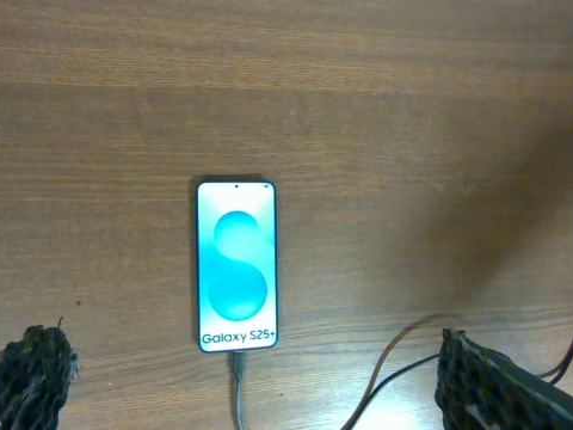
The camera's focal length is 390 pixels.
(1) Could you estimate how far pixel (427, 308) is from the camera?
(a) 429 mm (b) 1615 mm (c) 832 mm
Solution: a
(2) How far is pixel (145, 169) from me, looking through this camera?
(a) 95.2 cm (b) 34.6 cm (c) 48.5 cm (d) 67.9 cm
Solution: b
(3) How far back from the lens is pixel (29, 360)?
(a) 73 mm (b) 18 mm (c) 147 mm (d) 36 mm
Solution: a
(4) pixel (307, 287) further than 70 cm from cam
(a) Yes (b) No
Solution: b
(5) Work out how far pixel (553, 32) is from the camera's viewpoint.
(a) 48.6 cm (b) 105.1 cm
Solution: a
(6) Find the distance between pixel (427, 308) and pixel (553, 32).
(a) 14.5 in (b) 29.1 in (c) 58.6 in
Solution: a
